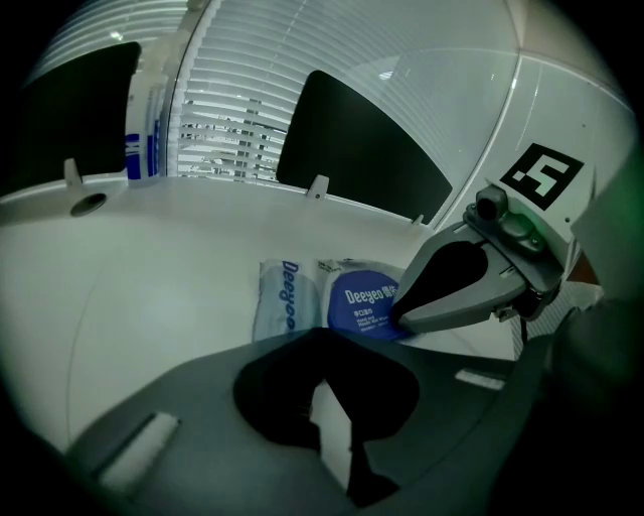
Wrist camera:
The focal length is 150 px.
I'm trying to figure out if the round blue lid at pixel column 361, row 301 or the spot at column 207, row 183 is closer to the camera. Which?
round blue lid at pixel column 361, row 301
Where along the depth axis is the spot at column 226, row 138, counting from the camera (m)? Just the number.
0.212
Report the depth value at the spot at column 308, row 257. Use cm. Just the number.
19.1
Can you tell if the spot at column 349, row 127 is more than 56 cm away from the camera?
no
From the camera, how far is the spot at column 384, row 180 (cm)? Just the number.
39.3
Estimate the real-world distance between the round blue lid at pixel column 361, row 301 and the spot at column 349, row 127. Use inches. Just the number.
13.2
